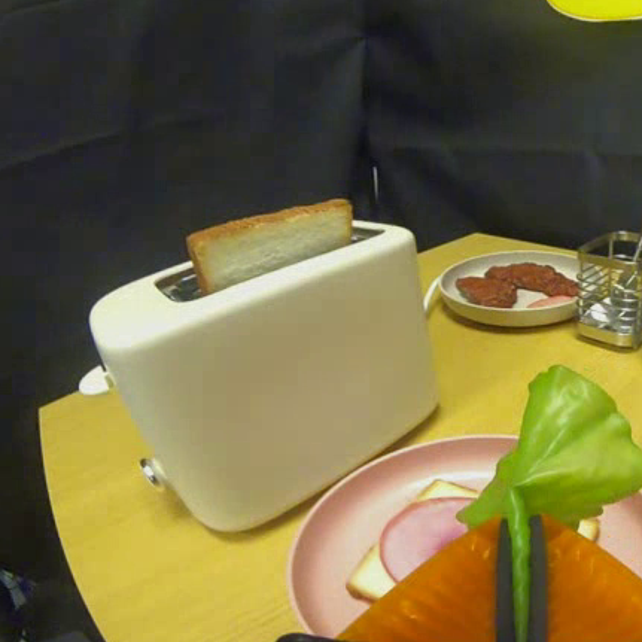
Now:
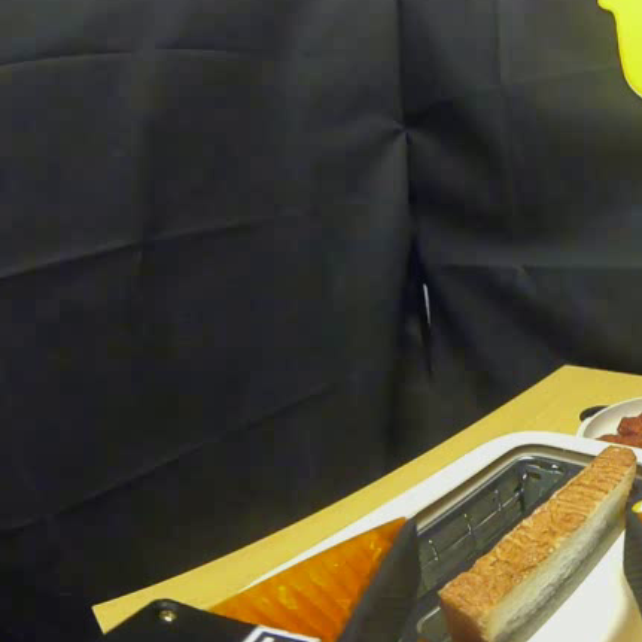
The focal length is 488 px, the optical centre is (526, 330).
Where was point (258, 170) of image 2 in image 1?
[229, 73]
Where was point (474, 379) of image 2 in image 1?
hidden
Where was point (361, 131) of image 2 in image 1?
[323, 39]
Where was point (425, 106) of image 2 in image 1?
[381, 18]
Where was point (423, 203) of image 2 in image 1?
[375, 98]
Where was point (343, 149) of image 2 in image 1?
[305, 54]
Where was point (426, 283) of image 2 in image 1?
[375, 166]
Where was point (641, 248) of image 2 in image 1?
[543, 136]
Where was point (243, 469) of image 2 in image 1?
hidden
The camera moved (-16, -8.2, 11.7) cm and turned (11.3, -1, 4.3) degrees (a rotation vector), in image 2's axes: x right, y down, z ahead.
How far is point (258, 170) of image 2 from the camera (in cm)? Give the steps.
In image 1: (229, 73)
Lens distortion: too large to triangulate
Depth ~ 68.9 cm
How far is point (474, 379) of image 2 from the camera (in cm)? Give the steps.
In image 1: hidden, so can't triangulate
Depth ~ 100.2 cm
